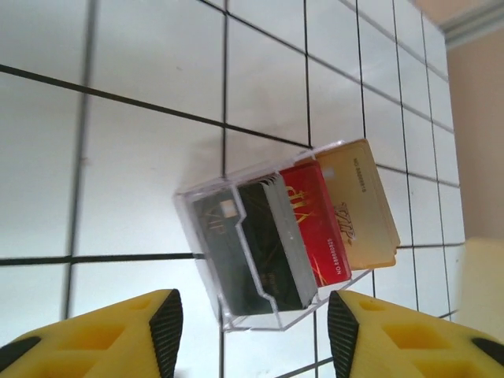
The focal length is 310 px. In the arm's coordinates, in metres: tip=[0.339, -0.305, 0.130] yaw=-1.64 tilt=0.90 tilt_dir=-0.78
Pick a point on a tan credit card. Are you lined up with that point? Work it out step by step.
Tan credit card: at (370, 234)
Spot straight below the gripper: (124, 275)
Gap right in the image ~ 0.151 m
Gap up in the image ~ 0.026 m
Image right, in the arm's axes = (cos(yaw), sin(yaw)) = (cos(-1.64), sin(-1.64)) = (-0.069, -0.998)
Image up, in the arm's axes = (-sin(yaw), cos(yaw)) = (0.998, -0.069)
Move = gap right * image right + gap up * image up = 0.151 * (-0.069, -0.998) + 0.026 * (0.998, -0.069) = (0.016, -0.152) m
New position = tip + move = (0.339, -0.305) + (0.016, -0.152) = (0.355, -0.457) m
Distance to move = sqrt(0.016**2 + (-0.152)**2) = 0.153 m
Lined up (within 0.02 m)? 0.153 >= 0.02, so no
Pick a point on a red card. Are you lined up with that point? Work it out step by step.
Red card: at (307, 190)
Spot straight below the gripper: (124, 275)
Gap right in the image ~ 0.101 m
Gap up in the image ~ 0.056 m
Image right, in the arm's axes = (cos(yaw), sin(yaw)) = (cos(-1.64), sin(-1.64)) = (-0.069, -0.998)
Image up, in the arm's axes = (-sin(yaw), cos(yaw)) = (0.998, -0.069)
Move = gap right * image right + gap up * image up = 0.101 * (-0.069, -0.998) + 0.056 * (0.998, -0.069) = (0.049, -0.105) m
New position = tip + move = (0.339, -0.305) + (0.049, -0.105) = (0.388, -0.410) m
Distance to move = sqrt(0.049**2 + (-0.105)**2) = 0.116 m
Lined up (within 0.02 m)? 0.116 >= 0.02, so no
